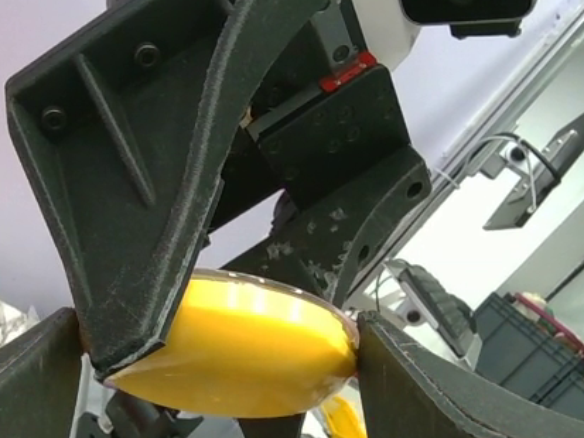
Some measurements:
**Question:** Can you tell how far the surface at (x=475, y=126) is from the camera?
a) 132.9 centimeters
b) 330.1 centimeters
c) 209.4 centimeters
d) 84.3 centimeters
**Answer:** d)

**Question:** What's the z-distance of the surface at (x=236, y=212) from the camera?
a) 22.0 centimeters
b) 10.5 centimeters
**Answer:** a)

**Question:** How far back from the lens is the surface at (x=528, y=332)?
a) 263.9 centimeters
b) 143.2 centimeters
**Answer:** a)

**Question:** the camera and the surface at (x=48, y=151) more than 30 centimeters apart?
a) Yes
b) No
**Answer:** b)

